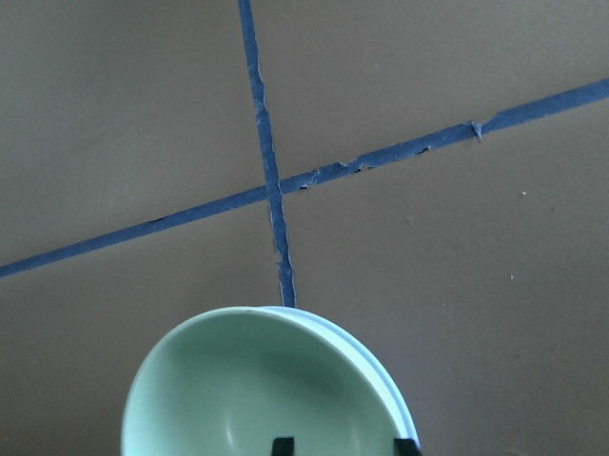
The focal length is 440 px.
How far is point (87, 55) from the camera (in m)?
0.39
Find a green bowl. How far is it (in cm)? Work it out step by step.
Position in the image: (242, 377)
Edges: (134, 381), (368, 381)
Apparent size = 368 - 134 = 234 px
True size ~ 12.5 cm
Depth = focal length * true size / apparent size = 440 * 12.5 / 234 = 23.5 cm
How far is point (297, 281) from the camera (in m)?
0.28
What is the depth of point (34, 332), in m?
0.36
